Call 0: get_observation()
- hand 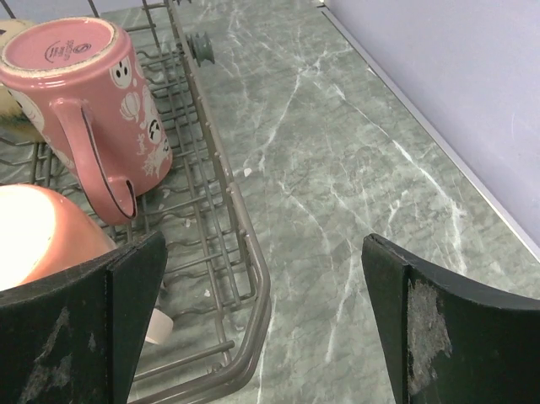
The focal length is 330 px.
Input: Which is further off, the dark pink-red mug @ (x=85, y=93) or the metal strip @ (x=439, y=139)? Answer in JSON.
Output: {"value": "metal strip"}
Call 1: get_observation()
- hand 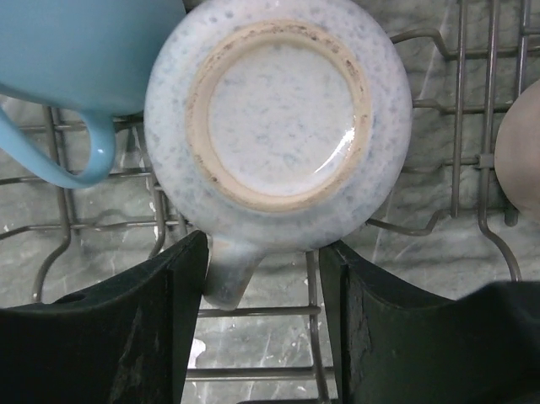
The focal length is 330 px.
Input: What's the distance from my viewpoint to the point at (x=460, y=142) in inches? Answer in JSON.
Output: {"value_in": 7}
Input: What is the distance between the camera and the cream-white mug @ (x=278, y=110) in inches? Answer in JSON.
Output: {"value_in": 4}
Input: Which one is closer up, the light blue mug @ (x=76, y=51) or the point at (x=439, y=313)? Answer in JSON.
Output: {"value": "point at (x=439, y=313)"}
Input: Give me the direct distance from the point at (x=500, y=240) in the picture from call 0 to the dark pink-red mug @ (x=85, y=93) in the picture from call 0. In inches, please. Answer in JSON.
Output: {"value_in": 13}
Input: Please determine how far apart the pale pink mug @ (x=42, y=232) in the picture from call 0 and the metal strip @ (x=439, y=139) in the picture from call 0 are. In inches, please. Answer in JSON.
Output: {"value_in": 14}
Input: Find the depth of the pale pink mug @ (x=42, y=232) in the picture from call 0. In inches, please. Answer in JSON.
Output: {"value_in": 6}
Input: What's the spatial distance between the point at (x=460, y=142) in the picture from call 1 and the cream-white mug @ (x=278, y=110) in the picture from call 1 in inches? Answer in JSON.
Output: {"value_in": 5}
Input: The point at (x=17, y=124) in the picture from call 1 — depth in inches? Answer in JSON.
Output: {"value_in": 7}
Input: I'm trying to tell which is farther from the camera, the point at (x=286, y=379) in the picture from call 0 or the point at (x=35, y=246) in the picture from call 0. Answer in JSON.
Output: {"value": "point at (x=286, y=379) in the picture from call 0"}
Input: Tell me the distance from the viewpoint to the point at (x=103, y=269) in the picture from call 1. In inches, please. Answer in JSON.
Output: {"value_in": 8}
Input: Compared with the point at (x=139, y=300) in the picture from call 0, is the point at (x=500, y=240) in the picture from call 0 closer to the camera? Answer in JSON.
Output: {"value": false}
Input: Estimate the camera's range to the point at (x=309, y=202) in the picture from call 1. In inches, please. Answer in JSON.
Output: {"value_in": 4}
